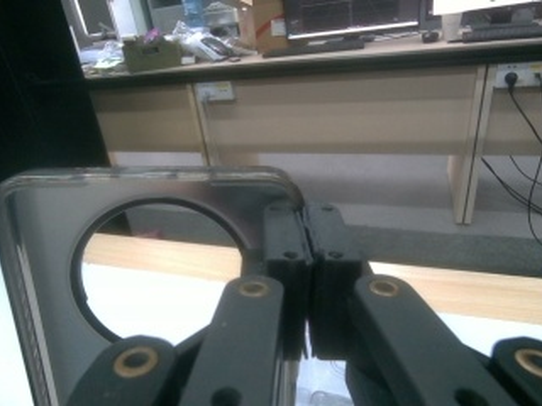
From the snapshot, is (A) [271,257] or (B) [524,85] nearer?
(A) [271,257]

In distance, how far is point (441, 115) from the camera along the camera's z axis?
145.2cm

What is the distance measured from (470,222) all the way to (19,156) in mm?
1865

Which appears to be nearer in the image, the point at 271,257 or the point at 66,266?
the point at 271,257

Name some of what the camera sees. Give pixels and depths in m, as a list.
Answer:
- case (41, 279): 0.135 m

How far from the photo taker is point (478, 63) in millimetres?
1304

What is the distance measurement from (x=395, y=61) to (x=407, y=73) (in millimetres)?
79

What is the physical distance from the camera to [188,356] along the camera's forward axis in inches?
2.44

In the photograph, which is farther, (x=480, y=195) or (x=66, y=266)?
(x=480, y=195)

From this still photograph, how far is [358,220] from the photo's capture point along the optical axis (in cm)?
177.3

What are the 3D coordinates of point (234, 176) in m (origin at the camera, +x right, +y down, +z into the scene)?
(-0.012, -0.008, 0.120)

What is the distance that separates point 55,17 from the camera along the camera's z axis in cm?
120.7

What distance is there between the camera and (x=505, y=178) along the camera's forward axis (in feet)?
6.240

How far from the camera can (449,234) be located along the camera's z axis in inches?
62.67

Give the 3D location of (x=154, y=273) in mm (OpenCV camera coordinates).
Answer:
(-154, 94, 486)

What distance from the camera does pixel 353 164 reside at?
2323mm

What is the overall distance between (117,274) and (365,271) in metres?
0.480

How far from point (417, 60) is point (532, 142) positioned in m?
0.521
